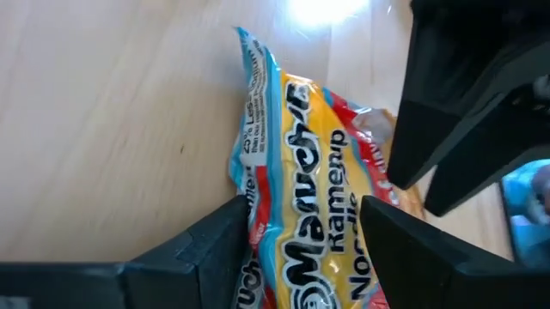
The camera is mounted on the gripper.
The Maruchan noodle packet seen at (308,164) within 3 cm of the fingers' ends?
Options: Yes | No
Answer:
Yes
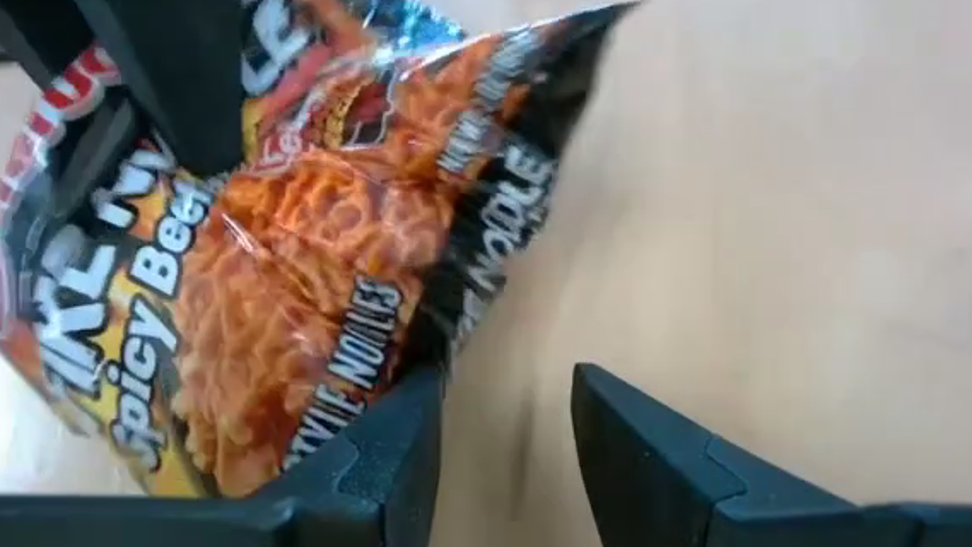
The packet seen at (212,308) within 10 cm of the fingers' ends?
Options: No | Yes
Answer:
Yes
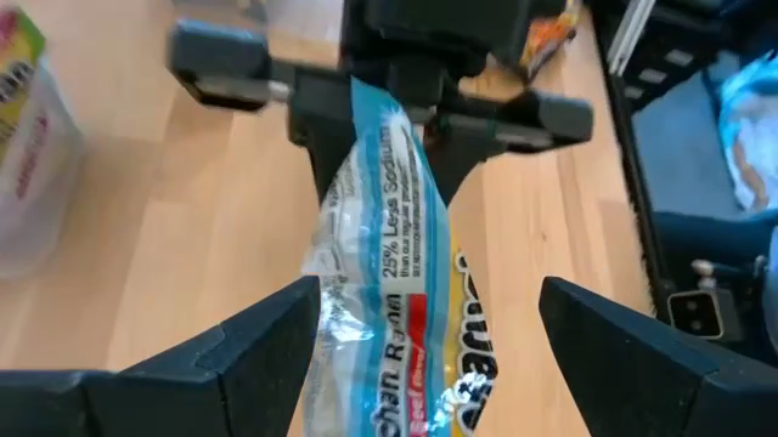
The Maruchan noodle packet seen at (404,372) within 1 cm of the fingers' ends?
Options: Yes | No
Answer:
No
